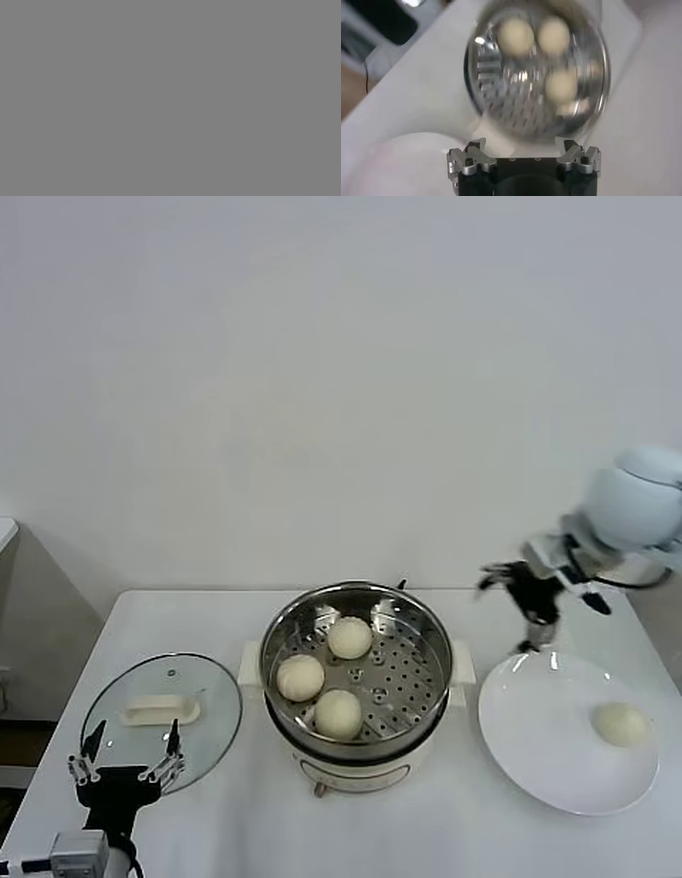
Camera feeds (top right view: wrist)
1. How much farther from the camera is point (459, 65) than the steamer located at (485, 69)? Round it.
13 centimetres.
2. How much farther from the camera is point (656, 29) than point (621, 119)? Round it.
14 centimetres.
3. How much farther from the camera is point (632, 63) than point (643, 179)? Round it.
26 centimetres.
